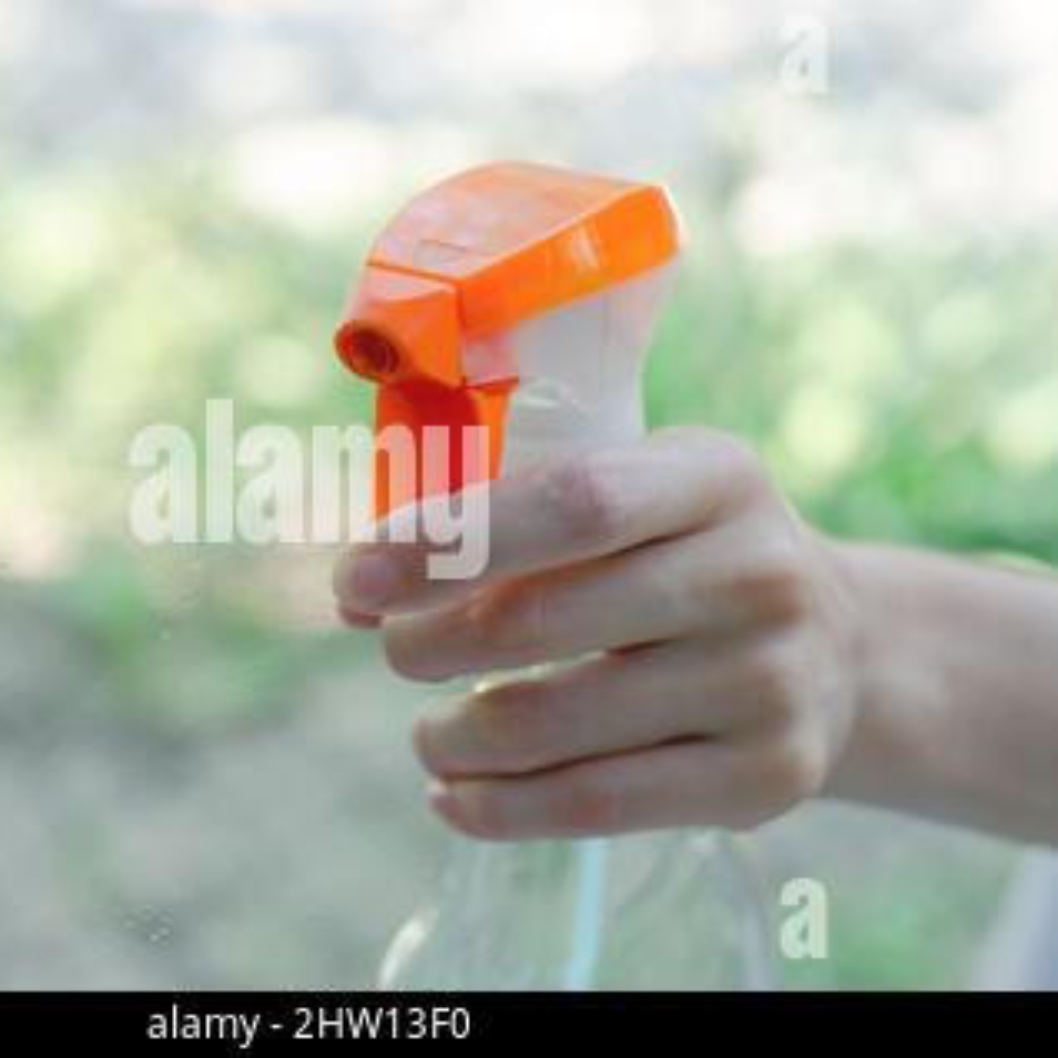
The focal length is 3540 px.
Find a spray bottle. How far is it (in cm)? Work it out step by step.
Position in the image: (537, 384)
Edges: (497, 164), (590, 983)
Size in pixels = √((590 - 497)² + (983 - 164)²) = 824 px
Physical size ≈ 17.0 cm
Depth = focal length · physical size / size in pixels = 3540 · 17.0 / 824 = 73.0 cm
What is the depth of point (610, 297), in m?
0.726
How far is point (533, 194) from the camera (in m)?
0.721
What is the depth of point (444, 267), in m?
0.705
